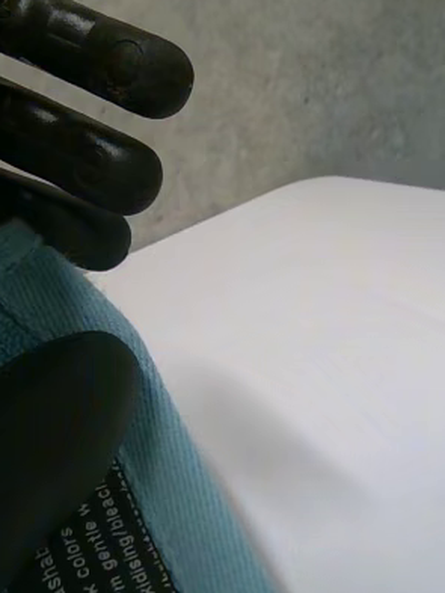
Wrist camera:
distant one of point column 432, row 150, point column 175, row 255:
point column 432, row 150
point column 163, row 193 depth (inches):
21
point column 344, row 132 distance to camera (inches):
23
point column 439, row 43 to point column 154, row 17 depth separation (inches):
5
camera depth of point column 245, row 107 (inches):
21
